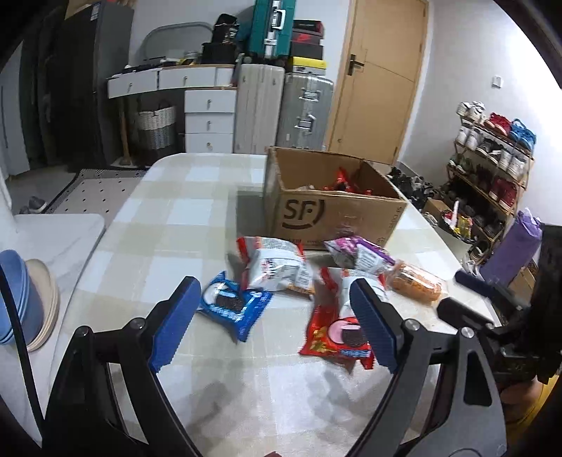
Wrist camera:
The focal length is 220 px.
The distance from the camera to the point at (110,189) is 140 cm.
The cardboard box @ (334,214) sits 33 cm from the camera.
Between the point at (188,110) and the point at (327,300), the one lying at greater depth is the point at (188,110).
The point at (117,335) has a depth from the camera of 6 cm.
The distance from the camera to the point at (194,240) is 36 cm.
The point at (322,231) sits 35 cm from the camera.
